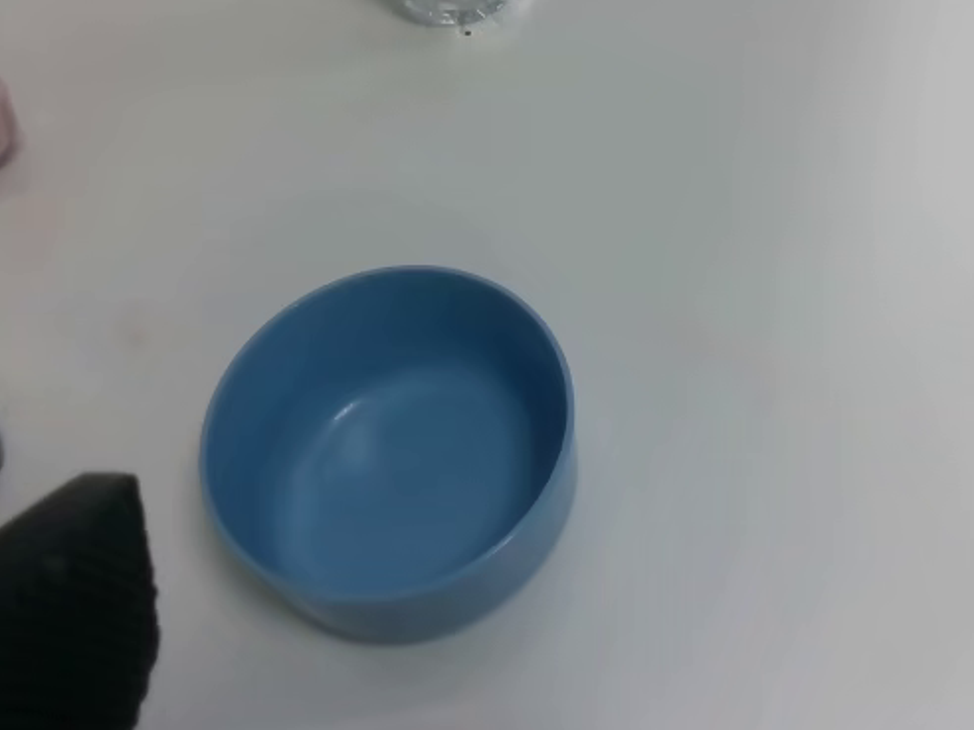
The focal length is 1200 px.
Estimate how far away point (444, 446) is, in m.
0.406
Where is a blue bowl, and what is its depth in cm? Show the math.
Pixel: (390, 467)
Edge pixels: (271, 320), (527, 576)
Span in pixels = √((527 - 271)² + (576 - 320)²) = 362 px
True span ≈ 11.4 cm
Distance = focal length × true span / span in pixels = 1200 × 11.4 / 362 = 37.8 cm
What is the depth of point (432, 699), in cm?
36.2
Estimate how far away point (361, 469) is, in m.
0.404
